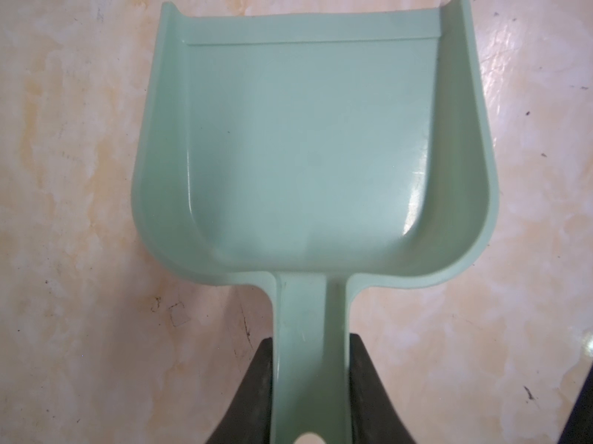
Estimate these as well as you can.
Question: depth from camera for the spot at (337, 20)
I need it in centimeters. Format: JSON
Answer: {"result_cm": 12.5}

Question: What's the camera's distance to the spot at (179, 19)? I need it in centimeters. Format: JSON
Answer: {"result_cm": 12.8}

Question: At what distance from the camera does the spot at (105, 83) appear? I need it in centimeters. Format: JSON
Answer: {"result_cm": 14.6}

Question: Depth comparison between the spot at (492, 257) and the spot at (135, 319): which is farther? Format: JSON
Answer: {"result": "spot at (135, 319)"}

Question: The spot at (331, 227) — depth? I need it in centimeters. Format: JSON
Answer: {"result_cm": 12.3}

